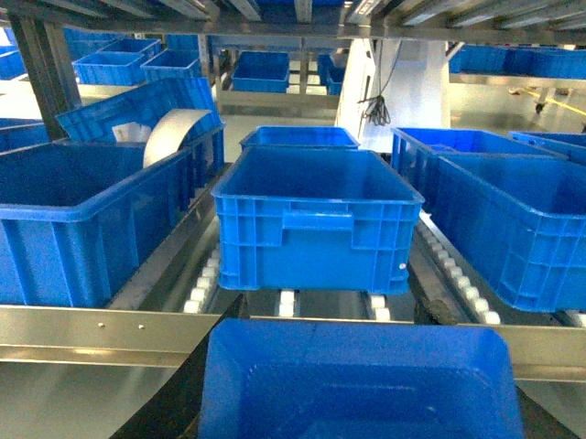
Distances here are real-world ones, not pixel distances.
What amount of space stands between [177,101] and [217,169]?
339mm

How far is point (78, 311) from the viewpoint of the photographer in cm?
50.0

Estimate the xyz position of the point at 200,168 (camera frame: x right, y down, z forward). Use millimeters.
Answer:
(-281, -170, 1044)

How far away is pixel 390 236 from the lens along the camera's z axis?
1.822 feet

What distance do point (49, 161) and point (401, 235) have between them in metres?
0.814

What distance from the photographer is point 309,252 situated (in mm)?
569

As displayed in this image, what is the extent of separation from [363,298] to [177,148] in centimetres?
53.3

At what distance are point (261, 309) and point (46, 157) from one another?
0.637 m

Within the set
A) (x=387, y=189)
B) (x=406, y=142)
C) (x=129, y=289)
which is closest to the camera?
(x=129, y=289)

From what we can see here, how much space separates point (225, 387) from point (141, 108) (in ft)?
3.207

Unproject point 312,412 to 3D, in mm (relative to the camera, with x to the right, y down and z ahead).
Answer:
(2, 36, 71)

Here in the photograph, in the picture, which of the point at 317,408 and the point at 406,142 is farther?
the point at 406,142

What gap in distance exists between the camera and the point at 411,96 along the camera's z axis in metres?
1.578

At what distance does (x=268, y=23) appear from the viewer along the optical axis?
1110 millimetres

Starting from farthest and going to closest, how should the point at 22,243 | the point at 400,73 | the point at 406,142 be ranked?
the point at 400,73 > the point at 406,142 > the point at 22,243

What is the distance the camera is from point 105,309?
50.3 centimetres

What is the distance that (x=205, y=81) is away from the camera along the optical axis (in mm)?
1199

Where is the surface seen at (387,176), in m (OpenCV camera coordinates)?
(0.170, -0.102, 0.723)

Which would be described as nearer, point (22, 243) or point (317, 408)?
point (317, 408)

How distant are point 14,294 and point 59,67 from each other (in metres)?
0.839

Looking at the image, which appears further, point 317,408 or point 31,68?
point 31,68

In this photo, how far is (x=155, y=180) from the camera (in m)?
0.695

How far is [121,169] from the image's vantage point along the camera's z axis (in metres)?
0.896
